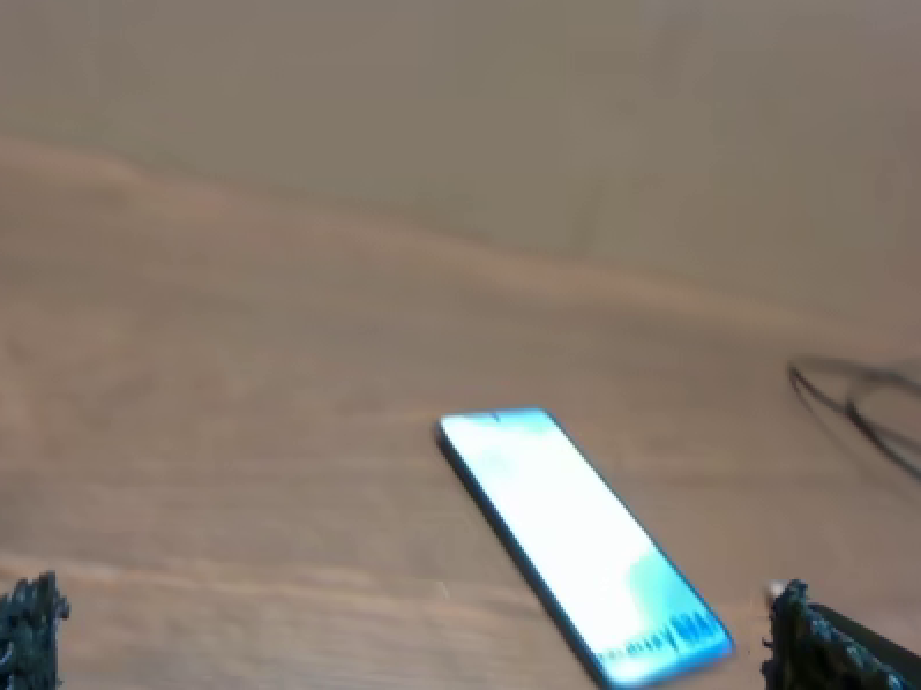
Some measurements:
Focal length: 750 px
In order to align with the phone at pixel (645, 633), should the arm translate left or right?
Right
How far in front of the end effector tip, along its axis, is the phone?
Approx. 16.4 centimeters
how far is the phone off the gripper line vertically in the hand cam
Down by 16.7 centimeters
